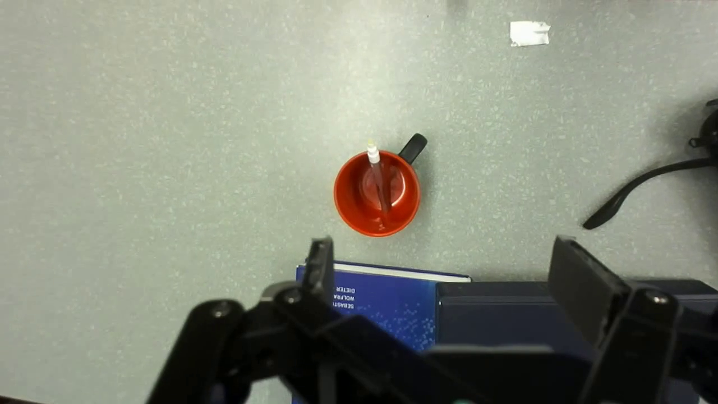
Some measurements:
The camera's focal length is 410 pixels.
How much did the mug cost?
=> Can't tell from the photo
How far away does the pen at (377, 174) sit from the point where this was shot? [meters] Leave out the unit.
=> 0.427
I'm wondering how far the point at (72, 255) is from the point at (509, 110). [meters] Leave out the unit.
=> 0.625
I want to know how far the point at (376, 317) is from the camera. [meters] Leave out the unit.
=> 0.496
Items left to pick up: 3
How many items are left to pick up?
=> 3 items
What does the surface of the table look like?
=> Grey with small pale speckles
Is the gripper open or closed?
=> The gripper is open.
